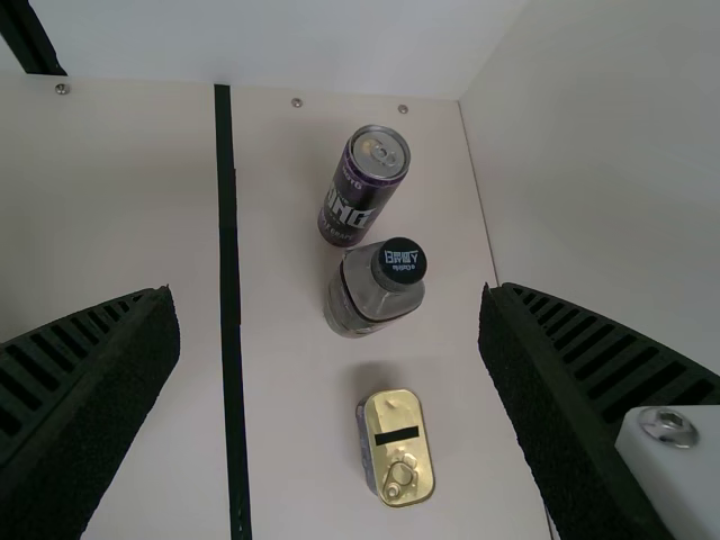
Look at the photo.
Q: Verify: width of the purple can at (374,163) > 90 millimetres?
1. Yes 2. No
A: 2
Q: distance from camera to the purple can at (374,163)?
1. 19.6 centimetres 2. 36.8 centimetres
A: 2
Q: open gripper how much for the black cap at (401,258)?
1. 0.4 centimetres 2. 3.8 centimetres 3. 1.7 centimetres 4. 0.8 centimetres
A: 2
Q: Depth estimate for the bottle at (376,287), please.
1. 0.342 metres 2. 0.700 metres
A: 1
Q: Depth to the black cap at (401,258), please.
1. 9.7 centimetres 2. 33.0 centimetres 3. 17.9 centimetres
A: 2
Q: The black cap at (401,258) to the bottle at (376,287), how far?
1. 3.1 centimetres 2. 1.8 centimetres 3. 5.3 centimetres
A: 1
